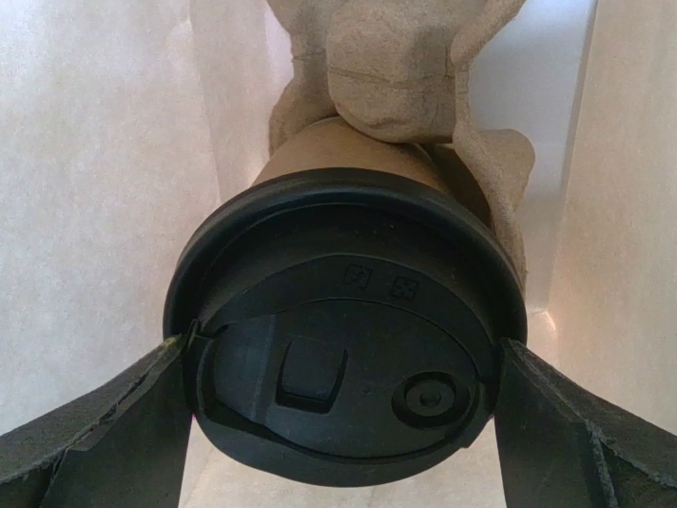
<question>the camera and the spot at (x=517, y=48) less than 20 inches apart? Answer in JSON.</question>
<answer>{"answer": true}</answer>
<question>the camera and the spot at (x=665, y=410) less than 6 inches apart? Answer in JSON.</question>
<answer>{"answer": false}</answer>
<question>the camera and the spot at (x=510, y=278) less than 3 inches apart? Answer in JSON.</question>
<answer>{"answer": false}</answer>
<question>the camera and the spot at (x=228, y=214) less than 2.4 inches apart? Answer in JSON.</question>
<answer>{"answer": false}</answer>
